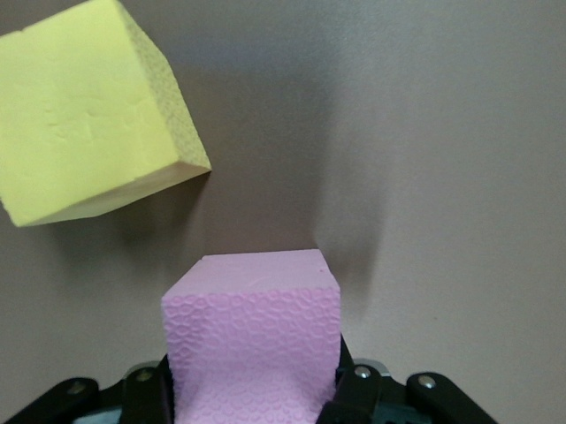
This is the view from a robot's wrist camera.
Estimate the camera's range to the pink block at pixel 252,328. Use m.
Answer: 0.115 m.
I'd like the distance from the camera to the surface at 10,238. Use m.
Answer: 0.172 m.
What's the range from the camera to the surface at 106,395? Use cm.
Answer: 10.9 cm.
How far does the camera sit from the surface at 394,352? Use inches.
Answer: 7.1 in.
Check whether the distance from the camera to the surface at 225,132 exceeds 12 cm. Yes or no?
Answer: Yes.
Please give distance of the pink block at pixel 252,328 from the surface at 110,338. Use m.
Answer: 0.105 m.
